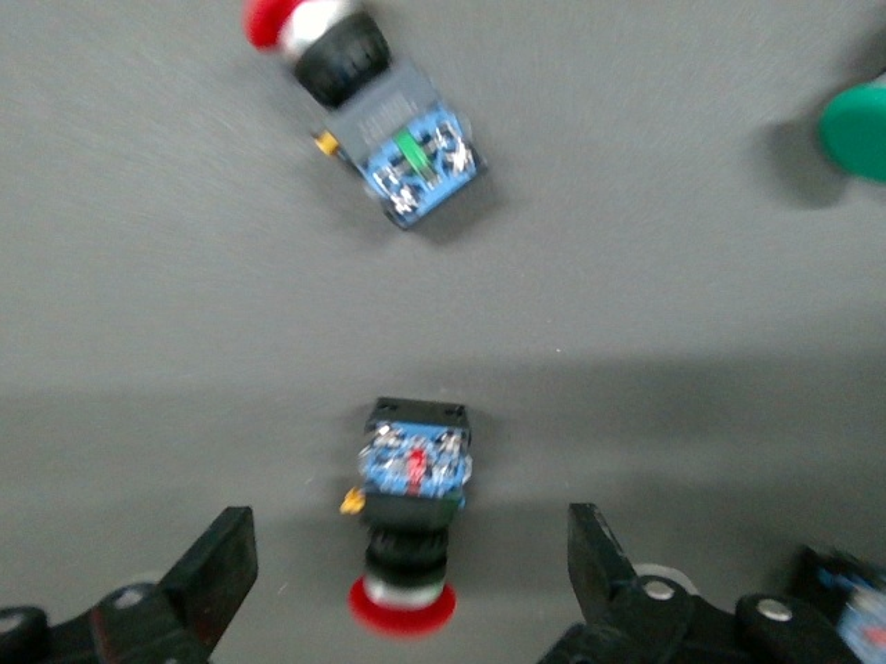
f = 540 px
From fingertips to the green cap @ (859, 125), what's the distance?
19 cm

How far to go forward till I'm level with the red-capped button @ (404, 533)?
2 cm

